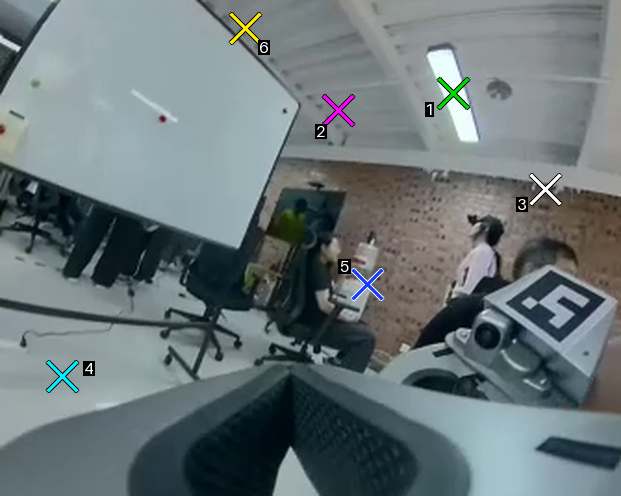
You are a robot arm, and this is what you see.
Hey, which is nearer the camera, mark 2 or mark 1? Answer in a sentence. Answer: Comparing mark 2 and mark 1, the smaller distance from the camera belongs to mark 1.
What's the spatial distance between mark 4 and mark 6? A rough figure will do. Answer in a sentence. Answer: A straight line from mark 4 to mark 6 would be 3.5 m long.
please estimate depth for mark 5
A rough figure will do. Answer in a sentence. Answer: The distance from the camera to mark 5 comes out to 3.6 m.
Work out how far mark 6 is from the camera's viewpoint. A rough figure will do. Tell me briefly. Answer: Mark 6 appears at a camera distance of 2.5 m.
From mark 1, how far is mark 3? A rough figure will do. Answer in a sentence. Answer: The real-world distance between mark 1 and mark 3 is approximately 1.7 m.
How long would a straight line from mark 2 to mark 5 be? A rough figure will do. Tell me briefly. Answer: The distance of mark 2 from mark 5 is about 2.5 m.
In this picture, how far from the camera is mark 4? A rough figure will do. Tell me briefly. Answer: The depth at mark 4 is 1.0 m.
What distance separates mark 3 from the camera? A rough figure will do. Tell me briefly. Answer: Measured from the camera, mark 3 is 2.6 m away.
